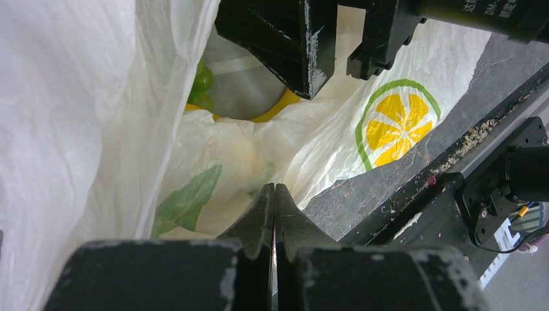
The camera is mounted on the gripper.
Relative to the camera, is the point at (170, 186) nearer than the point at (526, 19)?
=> No.
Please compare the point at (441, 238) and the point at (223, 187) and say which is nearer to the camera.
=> point at (223, 187)
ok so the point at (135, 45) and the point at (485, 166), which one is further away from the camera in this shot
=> point at (485, 166)
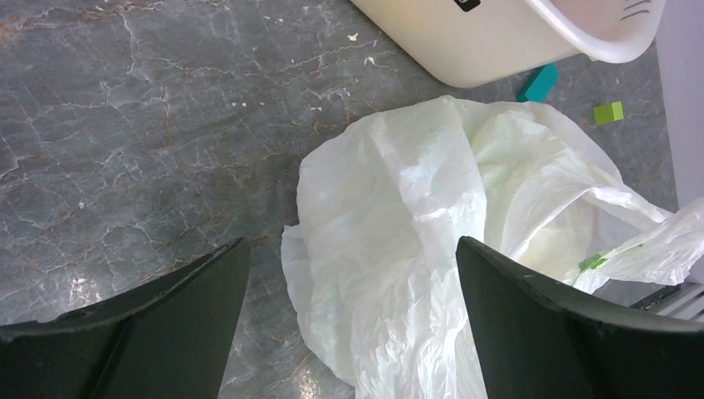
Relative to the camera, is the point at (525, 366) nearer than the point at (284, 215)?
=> Yes.
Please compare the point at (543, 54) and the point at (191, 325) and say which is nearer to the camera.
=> point at (191, 325)
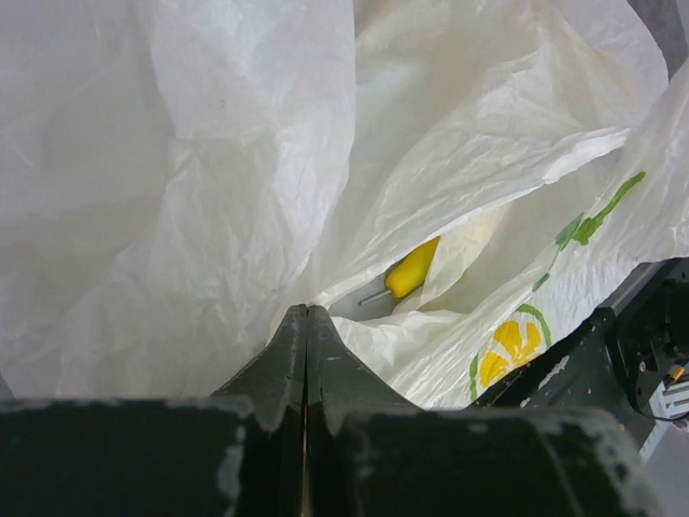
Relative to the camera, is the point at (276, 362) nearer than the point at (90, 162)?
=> Yes.
